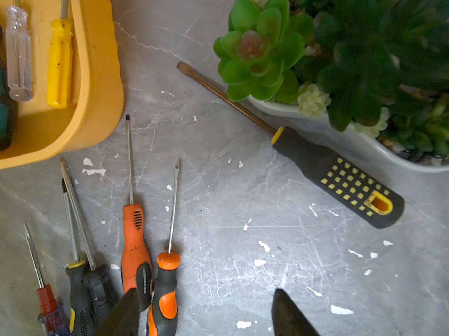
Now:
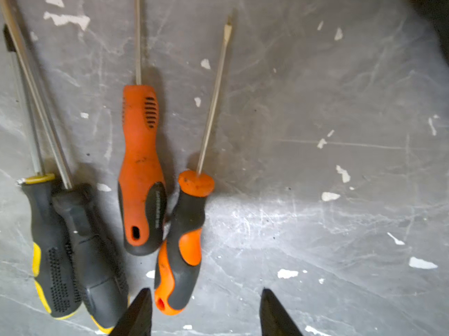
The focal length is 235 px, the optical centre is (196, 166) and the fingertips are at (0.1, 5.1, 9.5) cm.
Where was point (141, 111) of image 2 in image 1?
[132, 220]
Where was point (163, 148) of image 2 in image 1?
[149, 238]
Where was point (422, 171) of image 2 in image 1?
[317, 240]
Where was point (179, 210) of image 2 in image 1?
[157, 280]
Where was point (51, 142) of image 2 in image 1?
[83, 240]
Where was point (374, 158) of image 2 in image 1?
[282, 234]
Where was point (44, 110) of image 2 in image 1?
[80, 221]
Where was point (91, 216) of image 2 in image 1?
[106, 287]
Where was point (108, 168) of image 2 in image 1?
[117, 254]
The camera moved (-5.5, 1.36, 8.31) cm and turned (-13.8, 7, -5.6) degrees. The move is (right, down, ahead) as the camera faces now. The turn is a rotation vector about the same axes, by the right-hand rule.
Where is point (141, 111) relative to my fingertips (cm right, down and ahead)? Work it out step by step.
In image 1: (132, 220)
Lens distortion: small, but non-square pixels can throw off triangulation
Depth by eye ≈ 12.1 cm
Right of the camera ≈ -2.8 cm
Down from the camera ≈ -2.6 cm
From the fingertips = (right, down, depth) - fingertips = (-2.8, -2.6, 12.1) - (0.1, 5.1, 9.5) = (-2.9, -7.7, 2.6) cm
Between the fingers? no
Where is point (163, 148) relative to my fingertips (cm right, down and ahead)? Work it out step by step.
In image 1: (149, 238)
Lens distortion: small
Without the rotation = (149, 238) rotated by (13.8, -7, 5.6) degrees = (117, 174)
Disparity in x = 117 - 163 = -46 px
Pixels from centre = 117 - 196 = -79 px
Depth = (focal length · move right - pixels from centre · move ahead) / disparity = (235 · (-5.5) - (-79) · 8.31) / (-46) = (-1292.5 - (-656.49)) / (-46) = -636.01 / (-46) = 13.8 cm
Right of the camera = (x - centre x) · depth / focal length = (163 - 196) · 13.8 / 235 = -1.9 cm
Down from the camera = (y - centre y) · depth / focal length = (148 - 166) · 13.8 / 235 = -1.1 cm
From the fingertips = (right, down, depth) - fingertips = (-1.9, -1.1, 13.8) - (0.1, 5.1, 9.5) = (-2.0, -6.2, 4.3) cm
Between the fingers? no
